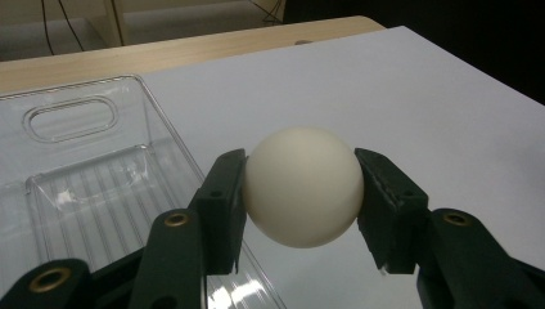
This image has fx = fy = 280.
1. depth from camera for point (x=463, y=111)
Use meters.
Approximately 0.399 m
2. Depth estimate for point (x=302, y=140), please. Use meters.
Approximately 0.075 m
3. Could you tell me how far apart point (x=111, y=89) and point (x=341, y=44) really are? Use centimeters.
Approximately 38.2 cm
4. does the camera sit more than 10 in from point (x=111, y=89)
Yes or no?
No
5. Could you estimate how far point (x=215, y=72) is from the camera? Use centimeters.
Approximately 35.0 cm
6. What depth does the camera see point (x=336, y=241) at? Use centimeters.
Approximately 22.7 cm
